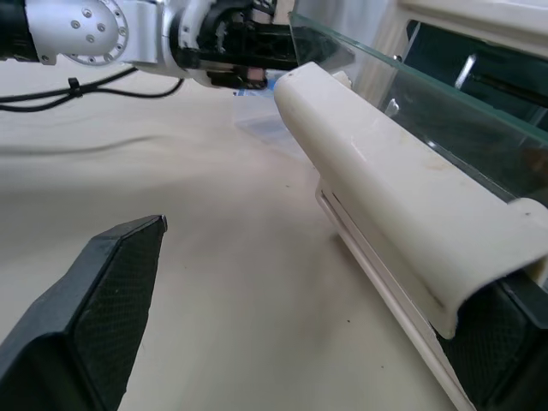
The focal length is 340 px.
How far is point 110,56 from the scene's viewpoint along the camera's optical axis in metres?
0.246

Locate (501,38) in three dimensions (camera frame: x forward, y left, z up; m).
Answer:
(0.162, -0.113, 0.081)

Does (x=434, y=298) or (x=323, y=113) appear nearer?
(x=434, y=298)

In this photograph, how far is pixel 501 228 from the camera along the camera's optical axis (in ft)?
0.216

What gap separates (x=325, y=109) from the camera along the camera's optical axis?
10.1cm

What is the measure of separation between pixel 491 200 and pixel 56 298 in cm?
8.7

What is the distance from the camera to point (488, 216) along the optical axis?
0.067 metres

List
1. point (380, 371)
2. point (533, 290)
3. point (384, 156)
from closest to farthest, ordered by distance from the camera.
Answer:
point (533, 290), point (384, 156), point (380, 371)

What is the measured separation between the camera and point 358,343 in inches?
8.25

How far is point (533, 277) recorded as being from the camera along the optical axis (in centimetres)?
6.4

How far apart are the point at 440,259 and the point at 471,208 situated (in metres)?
0.013

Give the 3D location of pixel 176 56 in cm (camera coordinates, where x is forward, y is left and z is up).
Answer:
(24.7, 6.8, 10.9)

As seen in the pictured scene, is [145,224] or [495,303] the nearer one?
[495,303]

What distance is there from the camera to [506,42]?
0.530 ft

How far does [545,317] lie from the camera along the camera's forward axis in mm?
57

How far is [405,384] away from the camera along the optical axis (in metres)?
0.191

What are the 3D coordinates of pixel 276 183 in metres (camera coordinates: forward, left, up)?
(0.347, -0.007, 0.021)

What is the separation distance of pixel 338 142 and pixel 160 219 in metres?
0.055

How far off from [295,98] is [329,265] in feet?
0.565

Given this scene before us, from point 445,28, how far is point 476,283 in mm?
178

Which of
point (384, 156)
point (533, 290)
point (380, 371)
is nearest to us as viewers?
point (533, 290)

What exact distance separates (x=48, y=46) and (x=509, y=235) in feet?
0.942

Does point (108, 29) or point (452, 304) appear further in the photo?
point (108, 29)
